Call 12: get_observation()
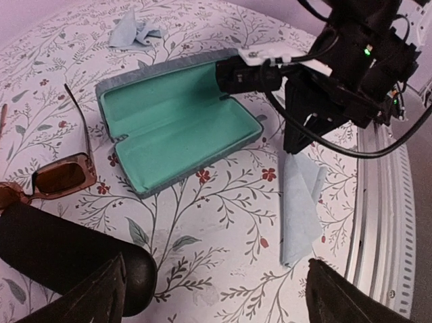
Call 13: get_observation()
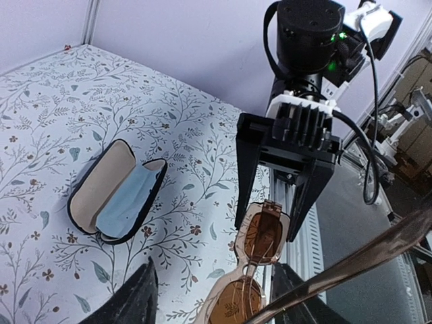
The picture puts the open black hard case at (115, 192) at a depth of 298 millimeters.
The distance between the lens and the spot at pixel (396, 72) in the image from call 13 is 540 millimeters.
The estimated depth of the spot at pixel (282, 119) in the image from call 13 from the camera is 125 millimeters.
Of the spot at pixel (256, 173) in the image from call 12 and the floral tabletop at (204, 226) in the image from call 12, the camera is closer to the floral tabletop at (204, 226) in the image from call 12.
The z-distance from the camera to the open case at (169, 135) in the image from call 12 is 250 millimeters.
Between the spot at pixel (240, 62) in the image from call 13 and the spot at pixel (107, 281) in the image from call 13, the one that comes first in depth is the spot at pixel (107, 281) in the image from call 13.
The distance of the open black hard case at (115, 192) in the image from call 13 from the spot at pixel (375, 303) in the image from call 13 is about 538 millimeters.
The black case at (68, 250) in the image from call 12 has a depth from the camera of 143 millimeters.
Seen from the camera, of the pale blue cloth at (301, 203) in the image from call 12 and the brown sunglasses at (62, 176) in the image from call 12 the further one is the pale blue cloth.
